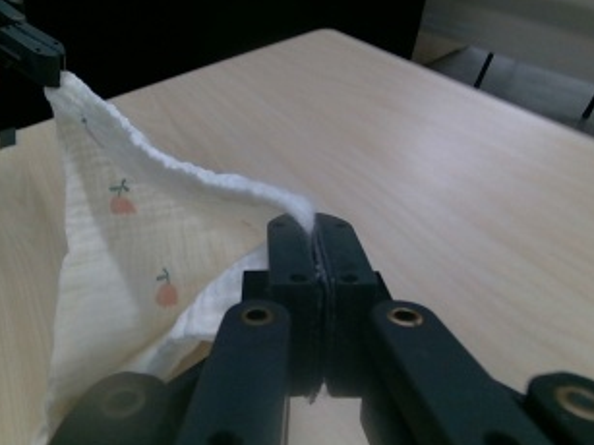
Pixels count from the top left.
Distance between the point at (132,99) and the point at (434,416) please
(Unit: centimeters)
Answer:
61.7
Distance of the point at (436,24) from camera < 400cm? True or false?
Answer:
true
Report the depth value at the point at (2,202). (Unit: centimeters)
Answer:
42.4
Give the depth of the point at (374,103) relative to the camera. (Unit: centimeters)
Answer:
52.9
